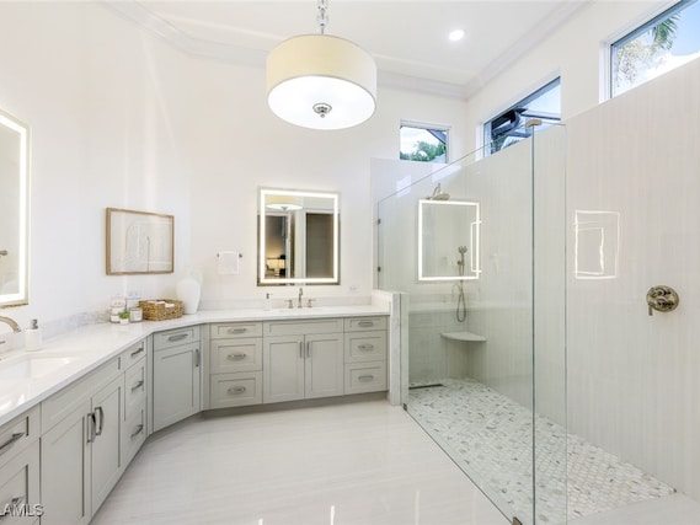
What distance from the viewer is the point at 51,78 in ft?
7.36

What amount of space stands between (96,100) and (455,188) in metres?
3.06

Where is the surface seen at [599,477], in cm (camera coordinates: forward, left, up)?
(208, -156, -134)

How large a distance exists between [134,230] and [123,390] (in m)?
1.42

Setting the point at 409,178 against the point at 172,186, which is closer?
the point at 172,186

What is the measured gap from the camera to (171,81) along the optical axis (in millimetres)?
3192

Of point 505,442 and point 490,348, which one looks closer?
point 505,442

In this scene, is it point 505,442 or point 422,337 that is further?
point 422,337

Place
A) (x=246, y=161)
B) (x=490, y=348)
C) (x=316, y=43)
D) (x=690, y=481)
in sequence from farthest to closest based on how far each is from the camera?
1. (x=246, y=161)
2. (x=490, y=348)
3. (x=690, y=481)
4. (x=316, y=43)

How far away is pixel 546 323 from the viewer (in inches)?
90.5

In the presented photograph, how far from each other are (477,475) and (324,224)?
8.62 feet

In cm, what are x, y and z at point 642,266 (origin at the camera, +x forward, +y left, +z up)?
(212, -186, -2)

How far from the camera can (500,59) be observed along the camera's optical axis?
11.5ft

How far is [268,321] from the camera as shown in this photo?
3.07m

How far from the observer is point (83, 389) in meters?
1.64

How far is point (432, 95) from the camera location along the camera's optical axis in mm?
4076

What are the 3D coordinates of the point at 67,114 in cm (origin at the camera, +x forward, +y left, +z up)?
(238, 199, 104)

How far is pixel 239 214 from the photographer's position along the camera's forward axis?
137 inches

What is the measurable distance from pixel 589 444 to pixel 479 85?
3726 mm

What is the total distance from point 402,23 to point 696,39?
2070mm

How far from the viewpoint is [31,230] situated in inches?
80.8

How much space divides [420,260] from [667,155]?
74.7 inches

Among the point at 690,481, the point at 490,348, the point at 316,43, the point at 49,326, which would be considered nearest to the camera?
the point at 316,43
